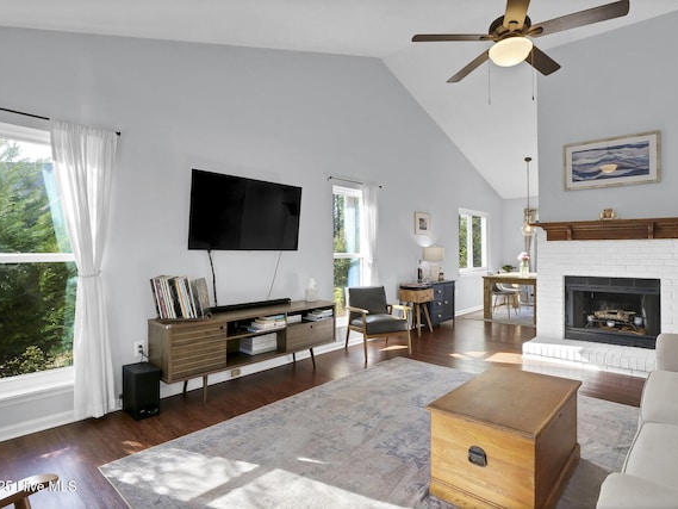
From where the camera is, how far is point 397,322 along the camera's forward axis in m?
4.68

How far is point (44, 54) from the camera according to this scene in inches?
113

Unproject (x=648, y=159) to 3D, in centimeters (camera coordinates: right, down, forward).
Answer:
(346, -106, 434)

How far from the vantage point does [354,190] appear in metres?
5.42

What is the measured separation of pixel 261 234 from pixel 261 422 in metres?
1.90

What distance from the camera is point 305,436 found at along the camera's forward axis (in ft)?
8.75

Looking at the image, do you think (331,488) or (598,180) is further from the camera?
(598,180)

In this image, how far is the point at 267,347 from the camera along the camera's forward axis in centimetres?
385

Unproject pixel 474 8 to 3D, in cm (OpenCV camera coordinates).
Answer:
(135, -244, 391)

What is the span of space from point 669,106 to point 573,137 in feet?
3.08

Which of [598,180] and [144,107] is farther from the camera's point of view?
[598,180]

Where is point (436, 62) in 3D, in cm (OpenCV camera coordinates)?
(133, -261, 537)

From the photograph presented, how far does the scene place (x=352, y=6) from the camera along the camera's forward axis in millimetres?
3551

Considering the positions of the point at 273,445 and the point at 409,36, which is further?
the point at 409,36

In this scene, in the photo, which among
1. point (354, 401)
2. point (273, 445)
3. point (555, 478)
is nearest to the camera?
point (555, 478)

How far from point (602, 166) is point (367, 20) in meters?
3.20

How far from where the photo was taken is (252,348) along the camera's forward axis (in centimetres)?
373

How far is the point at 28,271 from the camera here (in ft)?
9.56

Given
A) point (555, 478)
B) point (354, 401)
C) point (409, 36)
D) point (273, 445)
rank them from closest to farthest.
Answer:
1. point (555, 478)
2. point (273, 445)
3. point (354, 401)
4. point (409, 36)

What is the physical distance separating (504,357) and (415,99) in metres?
4.14

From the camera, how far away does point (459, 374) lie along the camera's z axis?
155 inches

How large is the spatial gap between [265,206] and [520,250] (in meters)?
6.90

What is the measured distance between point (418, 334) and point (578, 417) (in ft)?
9.86
